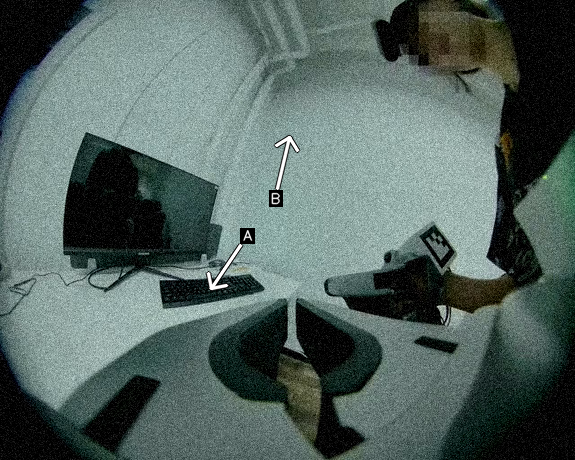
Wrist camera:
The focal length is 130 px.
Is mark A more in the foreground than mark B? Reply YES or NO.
YES
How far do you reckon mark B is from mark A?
approximately 128.6 centimetres
